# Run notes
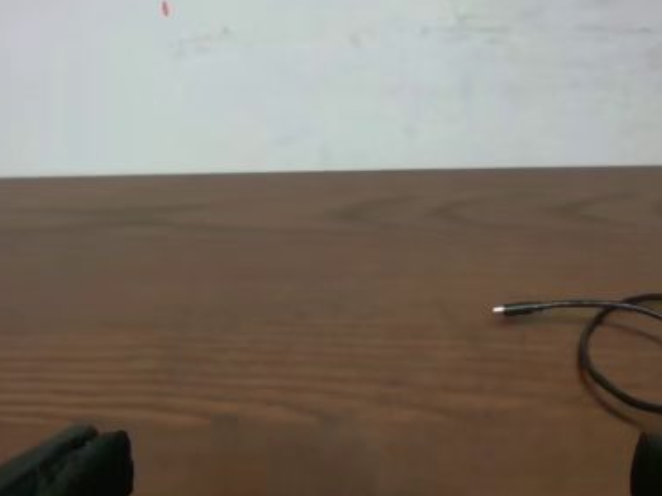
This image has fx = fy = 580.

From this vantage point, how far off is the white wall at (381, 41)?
Roughly 55.0cm from the viewpoint.

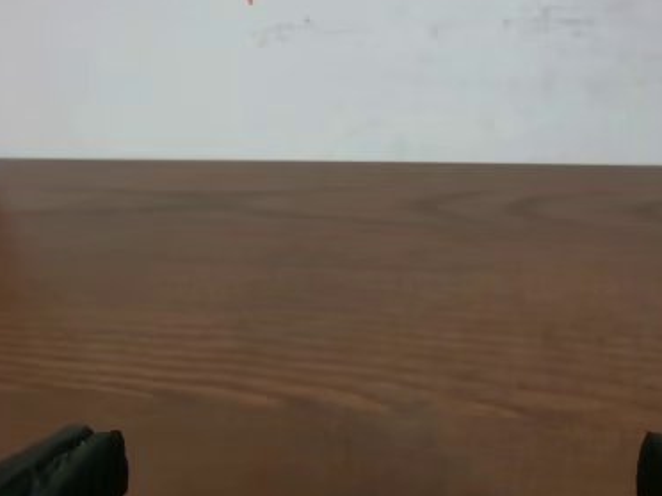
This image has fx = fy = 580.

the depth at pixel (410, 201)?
Around 53.5cm.

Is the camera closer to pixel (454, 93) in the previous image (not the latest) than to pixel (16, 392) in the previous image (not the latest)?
Nope.

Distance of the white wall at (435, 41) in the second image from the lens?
It's about 55.0cm away.

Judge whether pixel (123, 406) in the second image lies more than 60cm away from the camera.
Nope.

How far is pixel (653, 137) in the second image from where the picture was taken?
Roughly 55.4cm.

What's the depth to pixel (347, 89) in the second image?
Maybe 59.0cm.

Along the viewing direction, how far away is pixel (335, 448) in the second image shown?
30.1cm, roughly.

